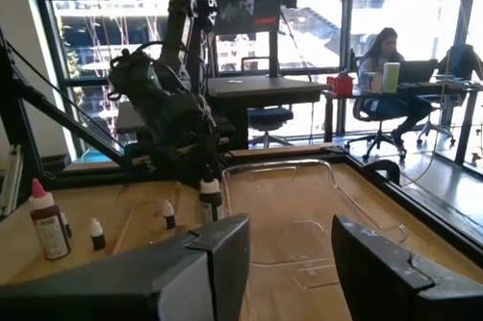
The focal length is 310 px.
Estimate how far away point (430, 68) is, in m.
2.598
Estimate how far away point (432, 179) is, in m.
2.762
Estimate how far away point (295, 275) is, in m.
0.411
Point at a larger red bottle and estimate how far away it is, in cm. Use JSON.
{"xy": [46, 217], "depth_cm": 42.8}
